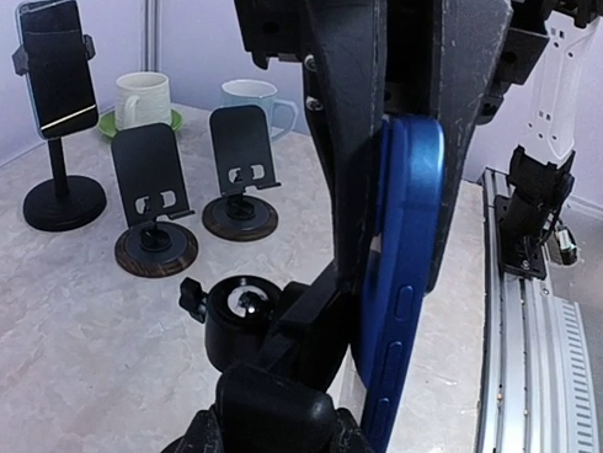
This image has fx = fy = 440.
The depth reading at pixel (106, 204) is 522mm.
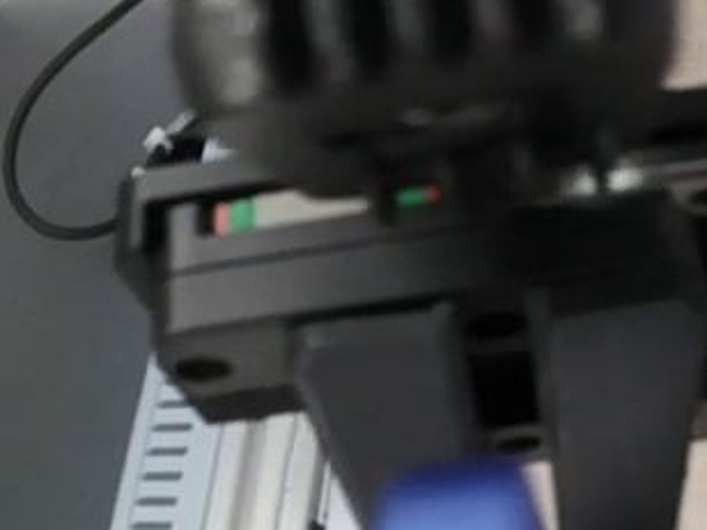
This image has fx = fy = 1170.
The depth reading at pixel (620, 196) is 146mm.
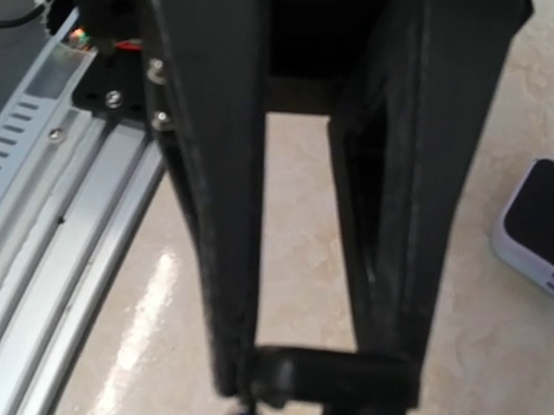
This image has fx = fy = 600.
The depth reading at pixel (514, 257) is 345mm.
